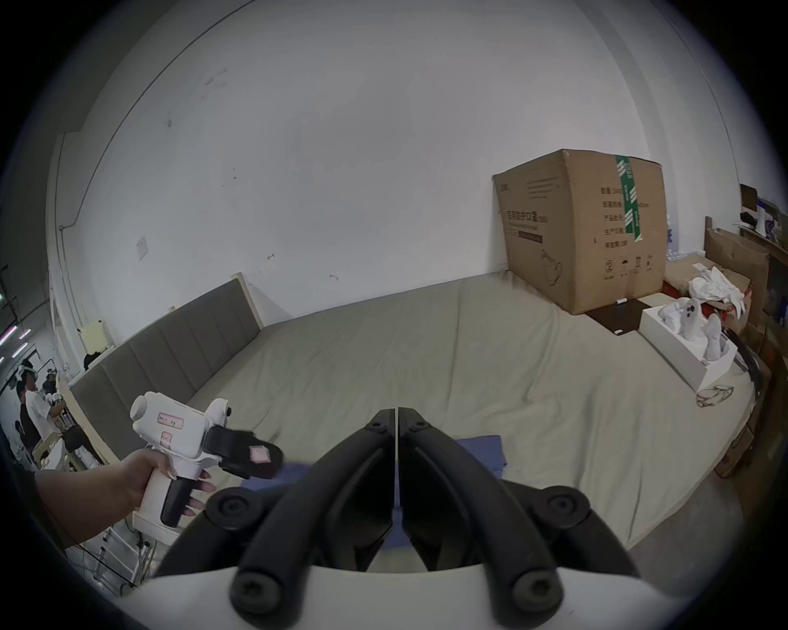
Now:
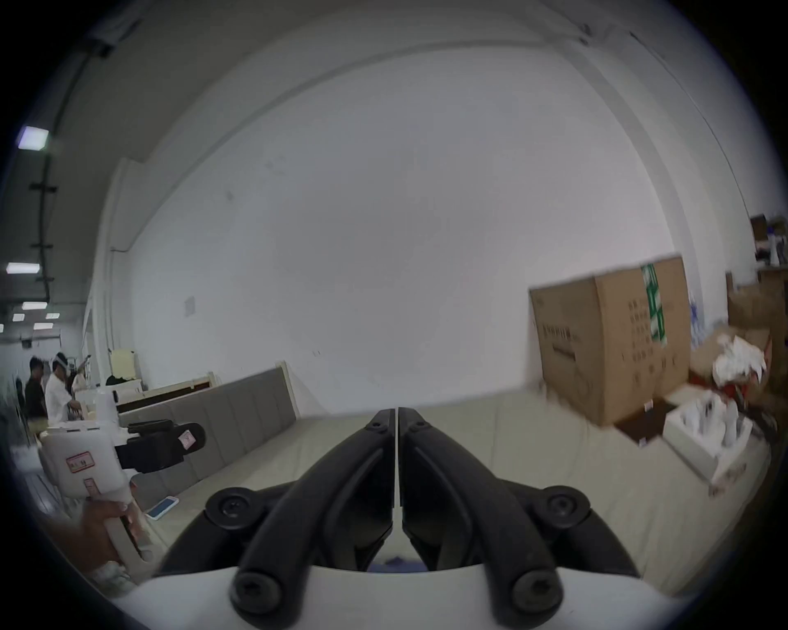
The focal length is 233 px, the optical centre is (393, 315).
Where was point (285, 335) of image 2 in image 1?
[238, 245]
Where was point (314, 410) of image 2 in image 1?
[277, 317]
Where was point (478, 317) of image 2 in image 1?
[437, 202]
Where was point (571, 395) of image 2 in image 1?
[539, 282]
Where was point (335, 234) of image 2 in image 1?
[280, 130]
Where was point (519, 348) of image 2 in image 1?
[482, 235]
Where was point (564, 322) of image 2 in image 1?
[530, 204]
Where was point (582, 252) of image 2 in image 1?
[551, 146]
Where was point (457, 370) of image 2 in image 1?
[418, 257]
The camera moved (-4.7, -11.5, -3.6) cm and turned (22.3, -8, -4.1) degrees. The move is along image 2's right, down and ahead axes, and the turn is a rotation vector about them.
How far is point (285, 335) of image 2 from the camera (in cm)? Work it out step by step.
In image 1: (238, 245)
Lens distortion: too large to triangulate
Depth by eye ≈ 141.0 cm
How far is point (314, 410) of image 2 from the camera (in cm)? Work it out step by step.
In image 1: (277, 317)
Lens distortion: too large to triangulate
Depth by eye ≈ 138.0 cm
